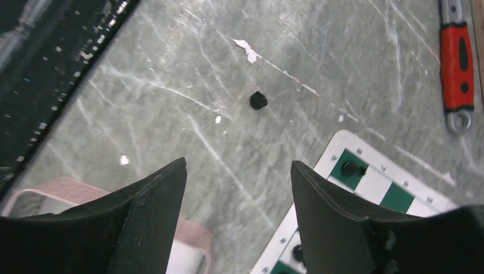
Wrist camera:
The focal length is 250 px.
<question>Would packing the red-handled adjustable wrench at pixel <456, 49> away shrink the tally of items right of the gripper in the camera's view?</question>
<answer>yes</answer>
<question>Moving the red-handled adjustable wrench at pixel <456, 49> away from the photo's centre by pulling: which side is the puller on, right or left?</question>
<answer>right</answer>
